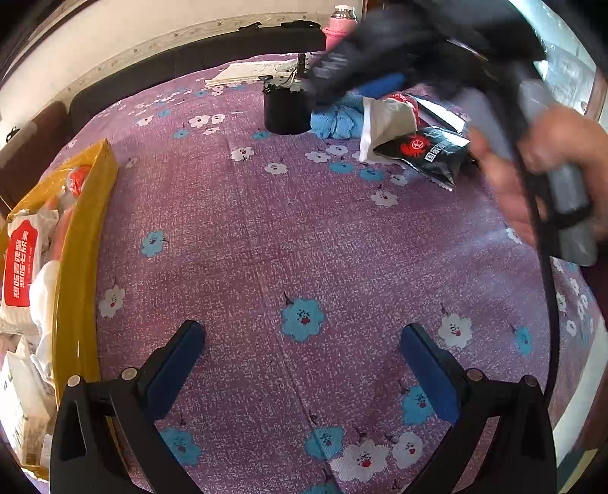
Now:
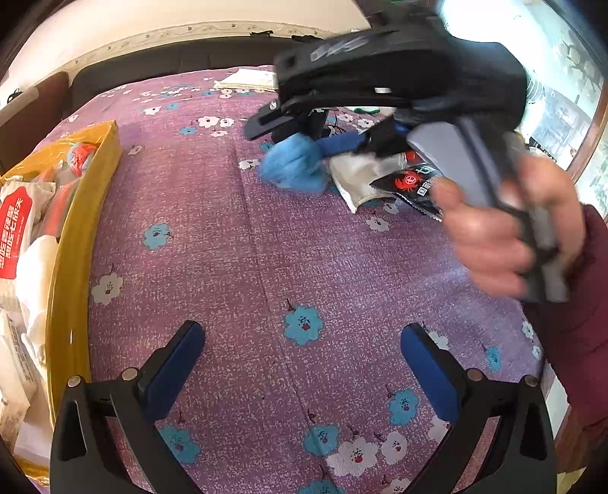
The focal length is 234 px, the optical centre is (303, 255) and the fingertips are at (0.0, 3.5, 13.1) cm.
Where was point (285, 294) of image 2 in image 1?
[282, 287]
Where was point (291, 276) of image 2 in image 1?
[288, 267]
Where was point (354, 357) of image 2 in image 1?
[361, 351]
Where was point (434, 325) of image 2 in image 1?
[454, 307]
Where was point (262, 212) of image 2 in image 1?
[256, 203]
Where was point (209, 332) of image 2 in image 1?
[206, 332]
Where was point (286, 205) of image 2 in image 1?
[282, 193]
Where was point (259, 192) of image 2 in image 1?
[253, 183]
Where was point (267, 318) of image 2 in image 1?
[263, 314]
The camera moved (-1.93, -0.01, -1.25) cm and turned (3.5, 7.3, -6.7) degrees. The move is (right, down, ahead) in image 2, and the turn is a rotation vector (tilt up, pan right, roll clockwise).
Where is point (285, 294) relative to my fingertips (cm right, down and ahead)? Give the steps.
Match in image 1: (282, 287)
Lens distortion: small
Corrected for the turn = (282, 287) rotated by (-3.5, -7.3, 6.7) degrees = (247, 298)
Parallax in x = 247 - 285 = -38 px
Pixels from centre = 247 - 303 = -56 px
Depth = (focal length × move right - pixels from centre × move ahead) / parallax = (234 × (-1.93) - (-56) × (-1.25)) / (-38) = (-451.62 - 70) / (-38) = -521.62 / (-38) = 13.7 cm
Right of the camera = (x - centre x) × depth / focal length = (285 - 303) × 13.7 / 234 = -1.1 cm
Down from the camera = (y - centre y) × depth / focal length = (294 - 255) × 13.7 / 234 = 2.3 cm
Offset = (right, down, depth) - fingertips = (-1.1, 2.3, 13.7) - (0.0, 3.5, 13.1) = (-1.1, -1.2, 0.6) cm
Would the fingertips close on that exact spot? maybe
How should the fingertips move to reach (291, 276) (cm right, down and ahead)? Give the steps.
Match in image 1: (288, 267)
Lens distortion: small
Corrected for the turn = (288, 267) rotated by (-3.5, -7.3, 6.7) degrees = (255, 278)
Parallax in x = 255 - 291 = -36 px
Pixels from centre = 255 - 303 = -48 px
Depth = (focal length × move right - pixels from centre × move ahead) / parallax = (234 × (-1.93) - (-48) × (-1.25)) / (-36) = (-451.62 - 60) / (-36) = -511.62 / (-36) = 14.2 cm
Right of the camera = (x - centre x) × depth / focal length = (291 - 303) × 14.2 / 234 = -0.7 cm
Down from the camera = (y - centre y) × depth / focal length = (276 - 255) × 14.2 / 234 = 1.3 cm
Offset = (right, down, depth) - fingertips = (-0.7, 1.3, 14.2) - (0.0, 3.5, 13.1) = (-0.7, -2.2, 1.1) cm
Would the fingertips close on that exact spot? no
